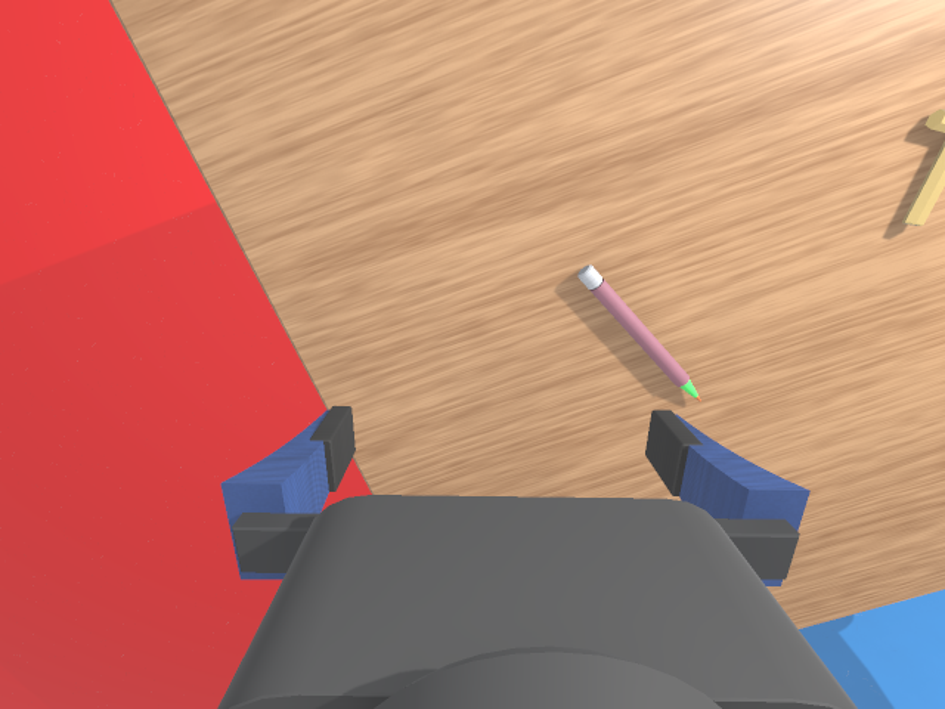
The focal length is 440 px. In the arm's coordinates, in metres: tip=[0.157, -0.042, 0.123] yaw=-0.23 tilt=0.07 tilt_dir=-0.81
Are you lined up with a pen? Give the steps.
Pen: at (635, 328)
Going straight down, the gripper lands at: (483, 348)
Gap right in the image ≈ 0.079 m
Gap up in the image ≈ 0.014 m
Image right, in the arm's axes = (cos(yaw), sin(yaw)) = (cos(-0.23), sin(-0.23)) = (0.974, -0.228)
Image up, in the arm's axes = (-sin(yaw), cos(yaw)) = (0.228, 0.974)
Move = gap right × image right + gap up × image up = 0.079 × (0.974, -0.228) + 0.014 × (0.228, 0.974) = (0.080, -0.004) m
New position = tip + move = (0.157, -0.042) + (0.080, -0.004) = (0.237, -0.046) m
Length of the move = √(0.080² + (-0.004)²) = 0.080 m
Lined up (within 0.02 m)? 0.080 ≥ 0.02, so no
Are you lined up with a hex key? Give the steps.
Hex key: at (930, 180)
Going straight down, the gripper lands at: (483, 348)
Gap right in the image ≈ 0.215 m
Gap up in the image ≈ 0.087 m
Image right, in the arm's axes = (cos(yaw), sin(yaw)) = (cos(-0.23), sin(-0.23)) = (0.974, -0.228)
Image up, in the arm's axes = (-sin(yaw), cos(yaw)) = (0.228, 0.974)
Move = gap right × image right + gap up × image up = 0.215 × (0.974, -0.228) + 0.087 × (0.228, 0.974) = (0.229, 0.036) m
New position = tip + move = (0.157, -0.042) + (0.229, 0.036) = (0.386, -0.006) m
Length of the move = √(0.229² + 0.036²) = 0.232 m
Lined up (within 0.02 m)? 0.232 ≥ 0.02, so no
